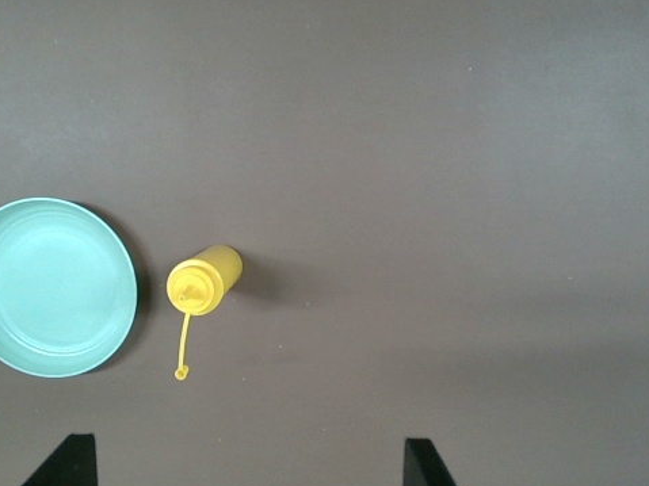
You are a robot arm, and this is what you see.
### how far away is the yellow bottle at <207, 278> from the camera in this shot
42.8cm

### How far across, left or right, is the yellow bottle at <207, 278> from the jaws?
5.3cm to the left

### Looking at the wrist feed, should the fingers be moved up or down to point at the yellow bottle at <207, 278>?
up

